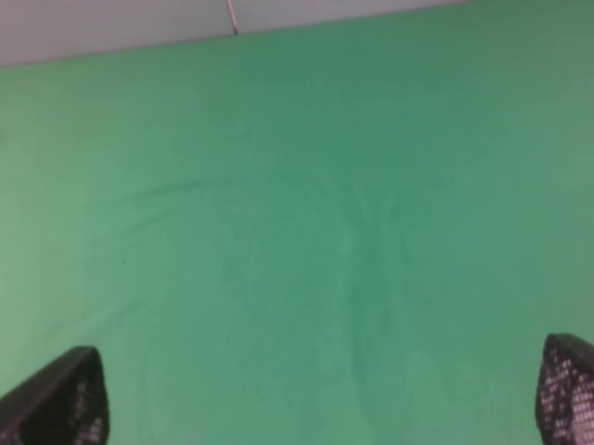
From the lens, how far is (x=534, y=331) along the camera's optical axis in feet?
1.266

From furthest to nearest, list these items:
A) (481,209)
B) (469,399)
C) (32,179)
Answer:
(32,179) > (481,209) > (469,399)

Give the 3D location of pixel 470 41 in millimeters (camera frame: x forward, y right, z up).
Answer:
(600, 180, 192)

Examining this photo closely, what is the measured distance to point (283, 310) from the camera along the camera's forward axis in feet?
1.381

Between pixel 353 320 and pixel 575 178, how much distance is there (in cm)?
22.2

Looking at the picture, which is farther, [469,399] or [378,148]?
[378,148]

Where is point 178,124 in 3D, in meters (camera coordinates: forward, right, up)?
(0.574, -0.122, 0.100)

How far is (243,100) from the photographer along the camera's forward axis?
58.7 centimetres

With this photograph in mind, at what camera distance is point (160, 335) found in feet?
1.384

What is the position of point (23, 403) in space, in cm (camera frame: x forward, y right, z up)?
(9.8, -4.7, -3.1)

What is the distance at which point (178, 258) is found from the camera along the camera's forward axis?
0.465m

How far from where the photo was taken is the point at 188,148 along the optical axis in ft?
1.801

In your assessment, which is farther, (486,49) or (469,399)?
(486,49)

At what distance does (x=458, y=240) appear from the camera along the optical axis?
440 mm

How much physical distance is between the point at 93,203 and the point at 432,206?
0.301 m

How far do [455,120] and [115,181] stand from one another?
32.2 cm

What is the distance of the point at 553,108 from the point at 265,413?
0.372m

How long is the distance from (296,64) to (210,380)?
36.3 centimetres

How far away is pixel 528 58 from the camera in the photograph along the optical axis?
56.9 centimetres

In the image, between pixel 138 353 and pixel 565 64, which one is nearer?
pixel 138 353

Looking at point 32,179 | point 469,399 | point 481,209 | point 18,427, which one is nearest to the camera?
point 18,427

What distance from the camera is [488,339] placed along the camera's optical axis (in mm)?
386
